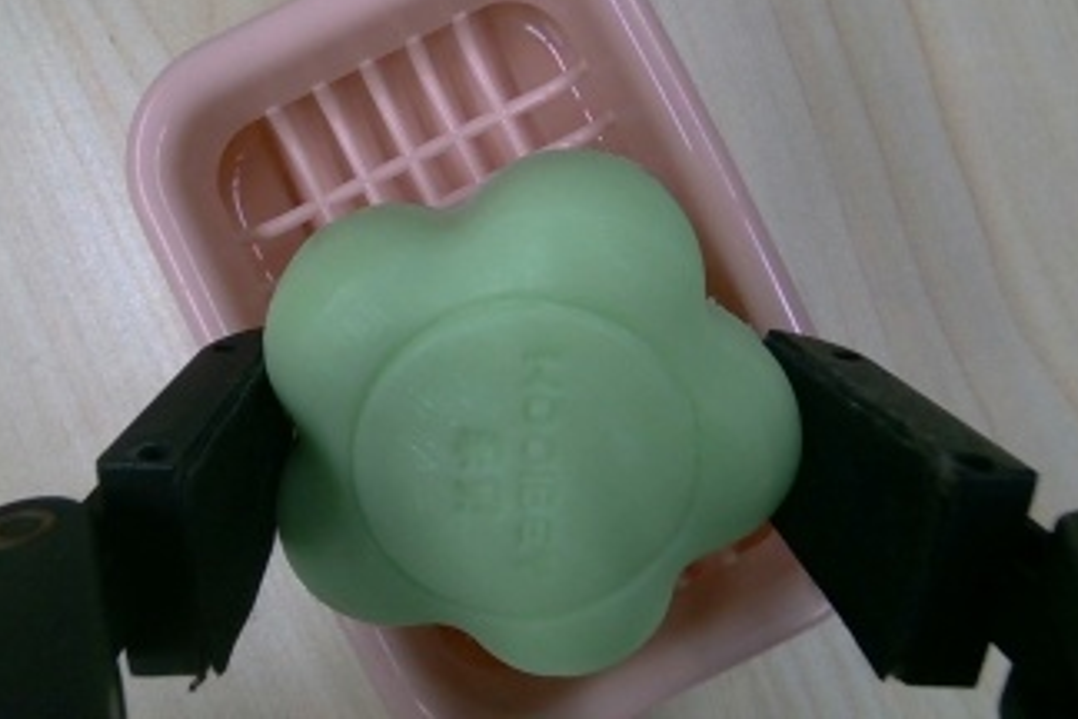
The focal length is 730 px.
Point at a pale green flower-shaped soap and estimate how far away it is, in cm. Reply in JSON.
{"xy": [543, 411], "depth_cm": 7.0}
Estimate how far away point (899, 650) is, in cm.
7.0
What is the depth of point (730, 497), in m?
0.08
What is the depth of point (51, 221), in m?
0.14
